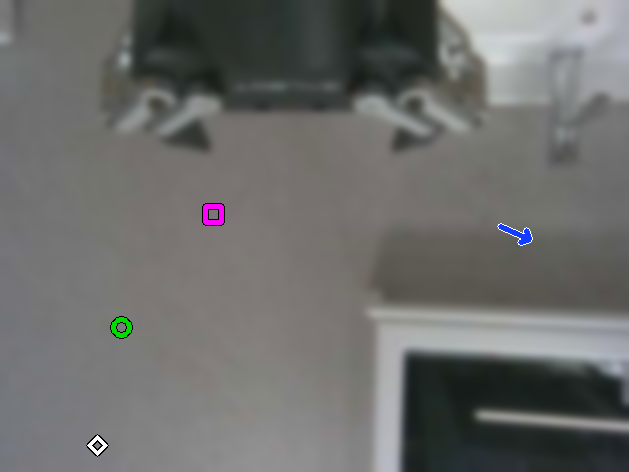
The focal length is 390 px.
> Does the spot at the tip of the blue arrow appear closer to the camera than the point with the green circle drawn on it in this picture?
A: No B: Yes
B
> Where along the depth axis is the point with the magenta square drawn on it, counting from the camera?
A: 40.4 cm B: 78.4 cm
B
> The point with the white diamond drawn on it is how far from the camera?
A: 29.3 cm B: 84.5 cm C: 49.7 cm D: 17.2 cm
B
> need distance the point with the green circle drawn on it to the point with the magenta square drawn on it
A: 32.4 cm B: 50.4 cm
A
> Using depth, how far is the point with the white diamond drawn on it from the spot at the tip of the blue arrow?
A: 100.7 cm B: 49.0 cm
A
